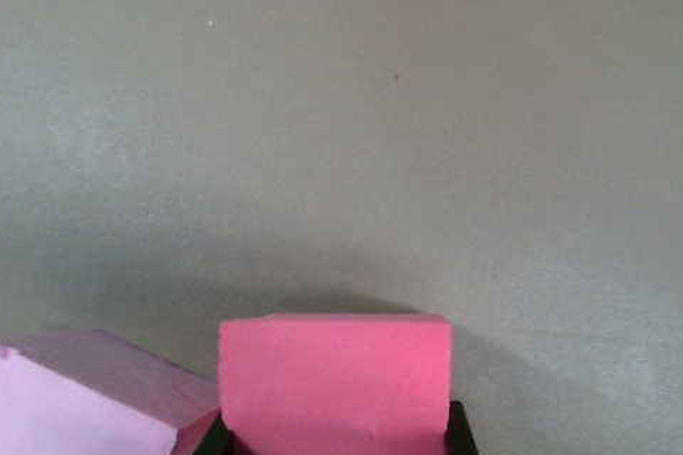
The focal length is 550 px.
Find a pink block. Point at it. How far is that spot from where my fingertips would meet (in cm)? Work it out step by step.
Where the fingertips would meet: at (342, 427), depth ≈ 16.4 cm
Pink block: at (336, 399), depth ≈ 13.3 cm
Ahead = object depth − fingertip depth = 13.3 − 16.4 = -3.1 cm
Right of the fingertips ≈ 0.0 cm
Down from the fingertips ≈ -1.8 cm
Distance = √(ahead² + right² + down²) = √((-3.1)² + 0.0² + (-1.8)²) = 3.6 cm
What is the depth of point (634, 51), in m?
0.219
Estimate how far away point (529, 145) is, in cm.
21.6
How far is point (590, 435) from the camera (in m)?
0.200
